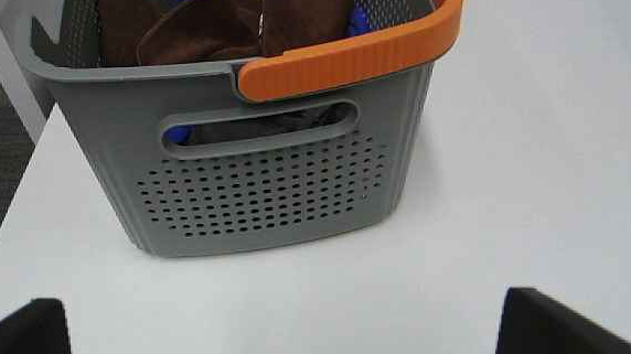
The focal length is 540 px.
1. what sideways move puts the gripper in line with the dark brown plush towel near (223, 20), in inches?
1.8 inches left
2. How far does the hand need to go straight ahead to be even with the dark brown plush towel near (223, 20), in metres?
approximately 0.399 metres
